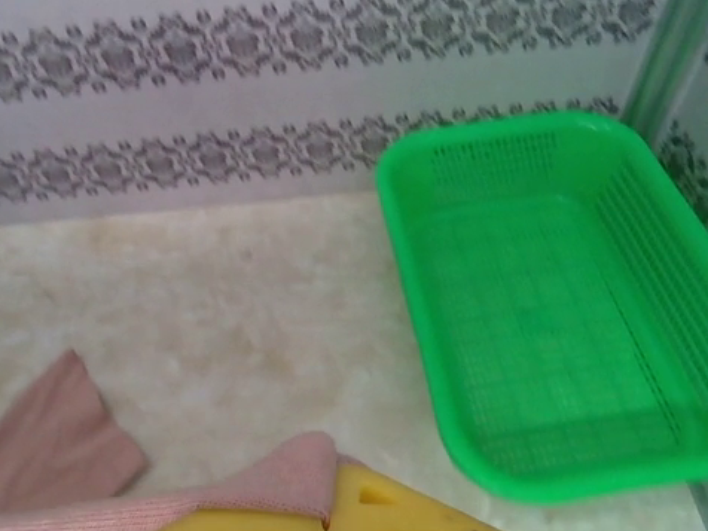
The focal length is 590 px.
is the spot at pixel <536, 40> further away than 50 inches from cam
Answer yes or no. Answer: No.
The spot at pixel <464, 89> is how far from the camera? Answer: 23.6 inches.
If I'm looking through this camera, how far away is the spot at pixel <528, 384>? Answer: 21.0 inches.
what is distance of the spot at pixel <118, 272> to the camera Answer: 25.1 inches.
ok so the spot at pixel <454, 497> and the spot at pixel <27, 159>, which one is further away from the camera in this shot Answer: The spot at pixel <27, 159>.
Checking: how far is the spot at pixel <528, 384> from the spot at pixel <118, 272>? Answer: 17.5 inches.
The spot at pixel <680, 186> — depth? Answer: 23.4 inches.
distance the spot at pixel <27, 159> and the spot at pixel <680, 186> Answer: 26.8 inches.
